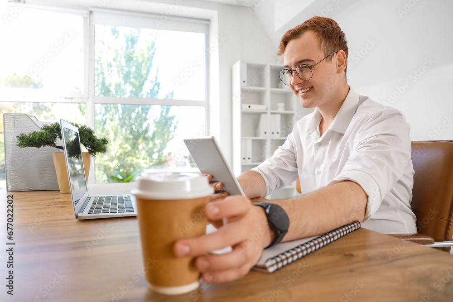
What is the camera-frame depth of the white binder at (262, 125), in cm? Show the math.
Edge pixels: (262, 113), (262, 137)
True span parallel to the image plane ≈ 33.8 cm
Span in pixels = 137 - 113 = 24 px
Focal length ≈ 290 px
Depth = focal length · true span / span in pixels = 290 · 33.8 / 24 = 408.4 cm
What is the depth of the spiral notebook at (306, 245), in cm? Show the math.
Edge pixels: (257, 271), (356, 221)
True span parallel to the image plane ≈ 18.9 cm
Span in pixels = √((356 - 257)² + (271 - 221)²) = 111 px
Depth = focal length · true span / span in pixels = 290 · 18.9 / 111 = 49.4 cm
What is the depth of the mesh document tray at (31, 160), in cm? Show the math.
Edge pixels: (25, 114), (25, 190)
True span parallel to the image plane ≈ 36.3 cm
Span in pixels = 190 - 114 = 76 px
Depth = focal length · true span / span in pixels = 290 · 36.3 / 76 = 138.5 cm
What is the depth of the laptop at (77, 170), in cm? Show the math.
Edge pixels: (64, 120), (81, 219)
True span parallel to the image plane ≈ 33.7 cm
Span in pixels = √((81 - 64)² + (219 - 120)²) = 100 px
Depth = focal length · true span / span in pixels = 290 · 33.7 / 100 = 97.7 cm
